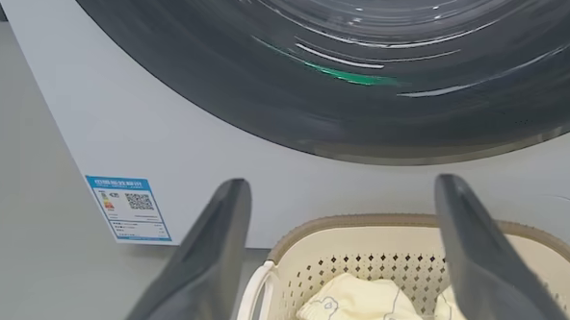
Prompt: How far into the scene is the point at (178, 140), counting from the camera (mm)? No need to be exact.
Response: roughly 464 mm

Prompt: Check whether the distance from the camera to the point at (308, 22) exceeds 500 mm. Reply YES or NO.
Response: NO

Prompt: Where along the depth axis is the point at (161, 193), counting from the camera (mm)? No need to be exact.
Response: roughly 520 mm

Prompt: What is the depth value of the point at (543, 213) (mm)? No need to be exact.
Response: roughly 476 mm

